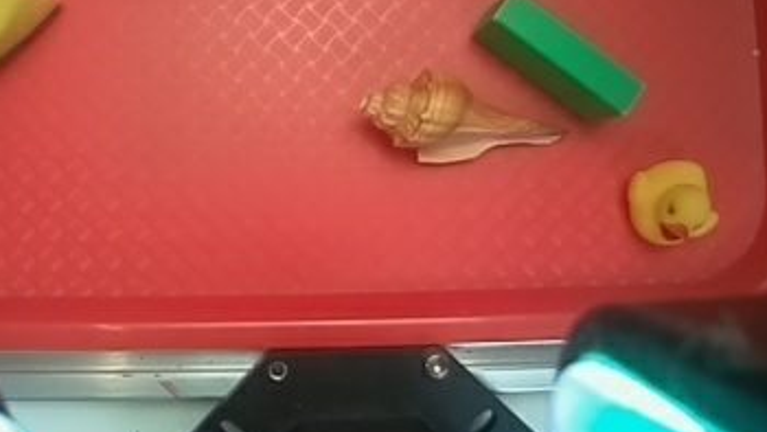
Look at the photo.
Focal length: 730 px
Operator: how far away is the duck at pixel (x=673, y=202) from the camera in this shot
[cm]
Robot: 26.8
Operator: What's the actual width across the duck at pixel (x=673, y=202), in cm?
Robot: 3.0
